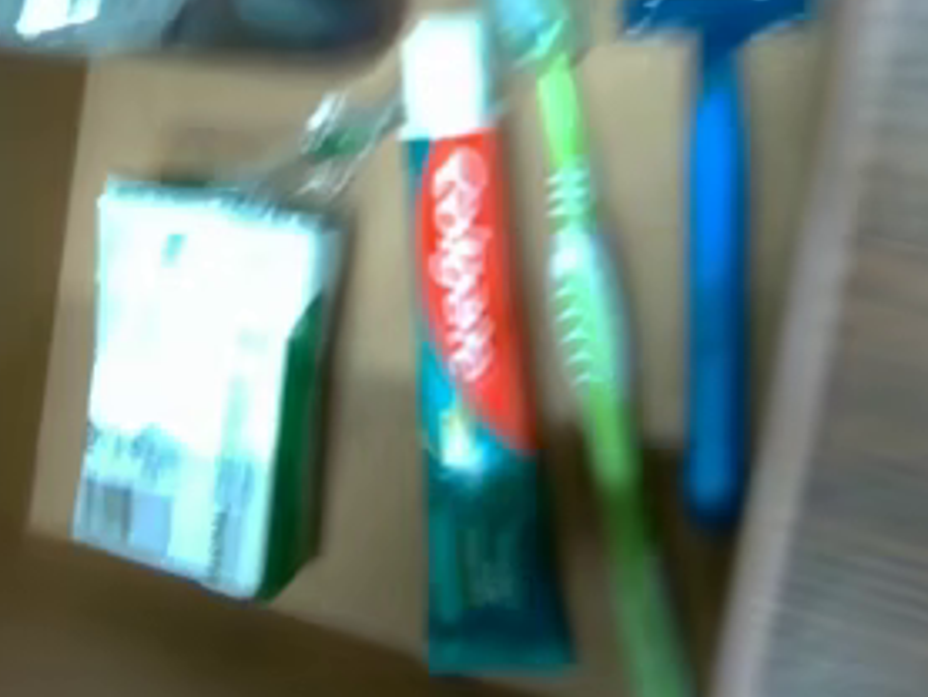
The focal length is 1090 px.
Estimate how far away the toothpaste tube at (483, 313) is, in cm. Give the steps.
Real size ~ 14.8 cm
Endpoints: (470, 13), (499, 669)
Apparent size = sqrt((499 - 470)**2 + (669 - 13)**2) = 657 px
Distance from the camera = focal length * real size / apparent size = 1090 * 14.8 / 657 = 24.6 cm
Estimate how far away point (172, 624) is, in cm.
26.4
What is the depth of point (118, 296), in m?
0.254
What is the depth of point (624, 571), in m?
0.241
